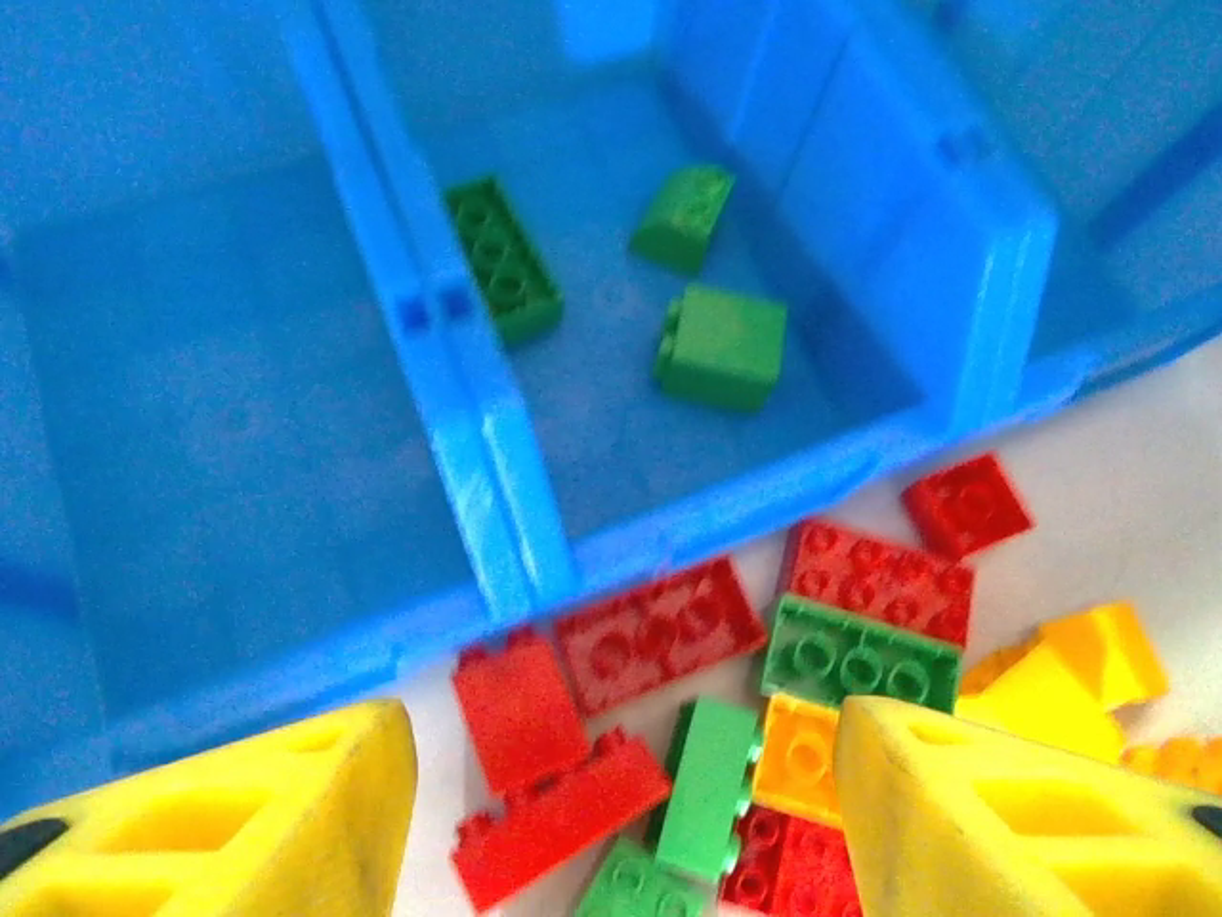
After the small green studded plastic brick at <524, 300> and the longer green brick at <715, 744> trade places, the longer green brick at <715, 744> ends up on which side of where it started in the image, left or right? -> left
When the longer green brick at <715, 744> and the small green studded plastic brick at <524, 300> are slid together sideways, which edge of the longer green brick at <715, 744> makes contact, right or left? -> left
